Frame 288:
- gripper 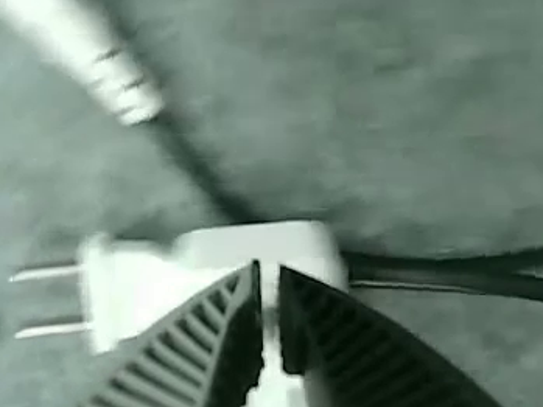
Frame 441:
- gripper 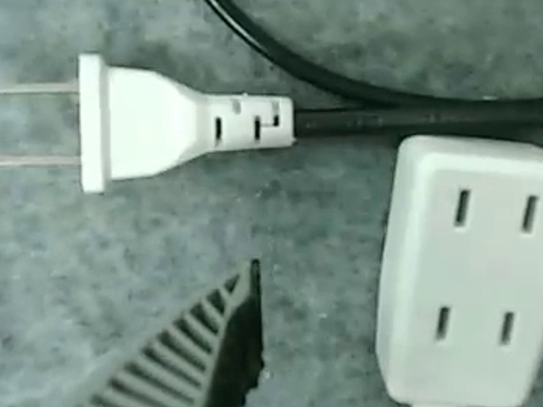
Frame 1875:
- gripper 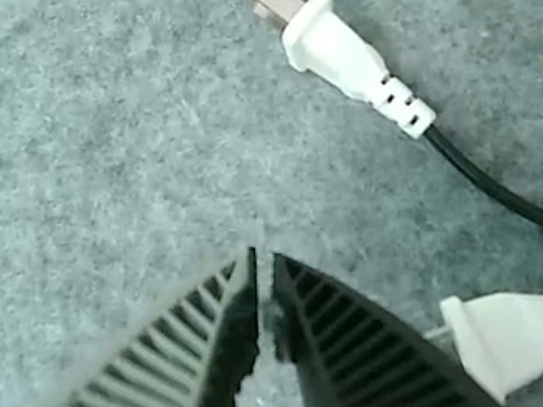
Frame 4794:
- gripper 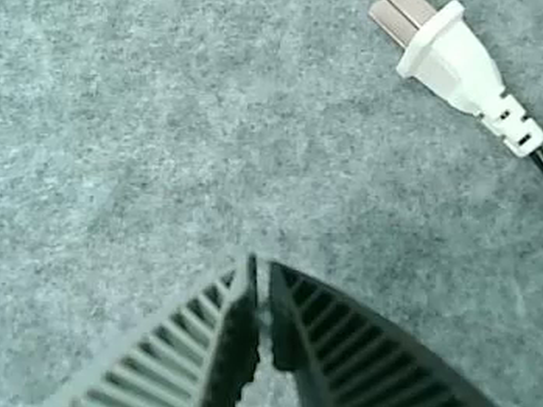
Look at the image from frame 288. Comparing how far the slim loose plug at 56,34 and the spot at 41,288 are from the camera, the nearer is the slim loose plug at 56,34.
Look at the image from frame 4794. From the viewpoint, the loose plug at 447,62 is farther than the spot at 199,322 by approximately 3.6 cm.
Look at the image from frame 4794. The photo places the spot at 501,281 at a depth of 15.2 cm.
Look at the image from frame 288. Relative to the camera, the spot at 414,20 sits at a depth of 13.0 cm.
